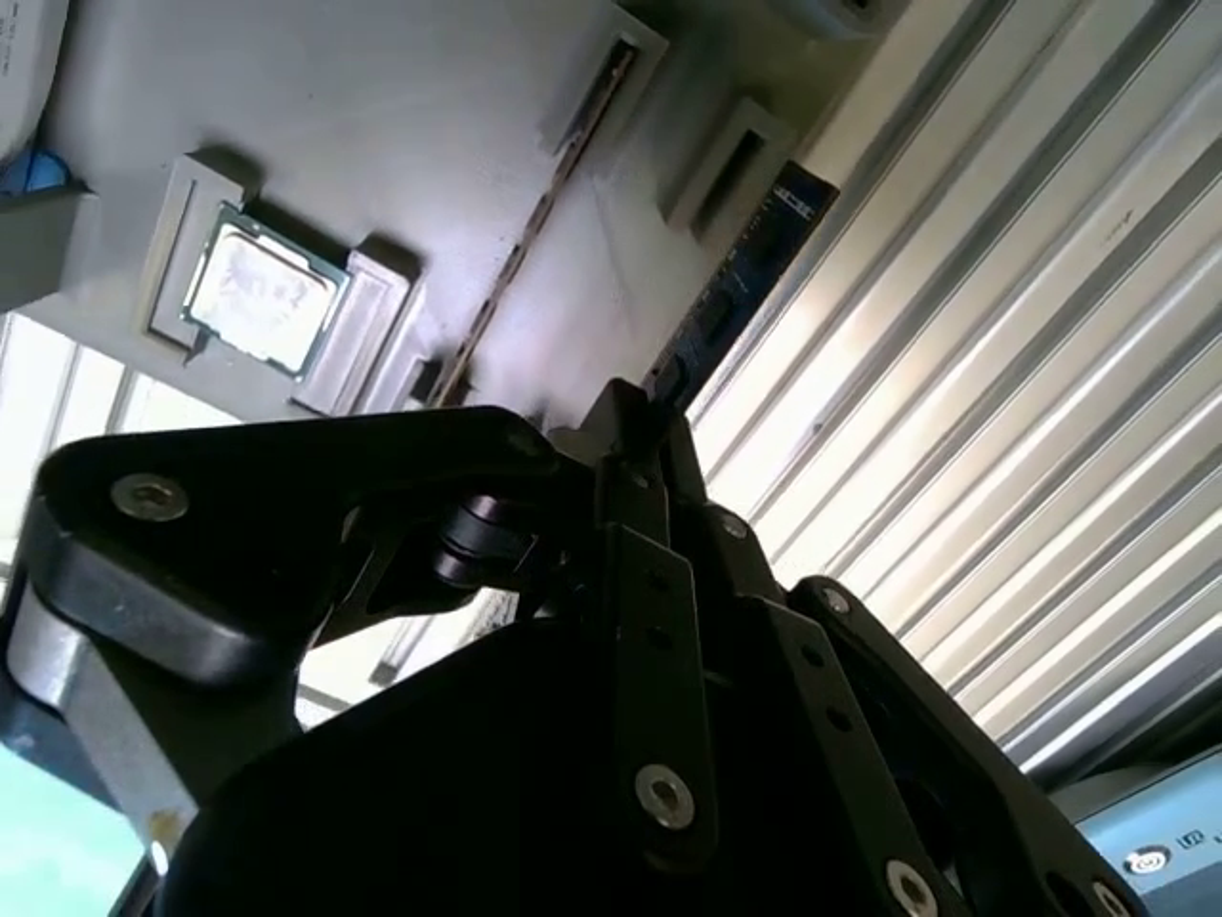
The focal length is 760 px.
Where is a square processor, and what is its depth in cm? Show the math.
Location: (260, 295)
Edges: (202, 262), (325, 324)
Apparent size = √((325 − 202)² + (324 − 262)²) = 138 px
True size ≈ 3.5 cm
Distance from the camera = focal length × true size / apparent size = 760 × 3.5 / 138 = 19.3 cm
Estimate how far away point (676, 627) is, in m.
0.086
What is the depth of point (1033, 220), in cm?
21.3
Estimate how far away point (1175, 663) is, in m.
0.294
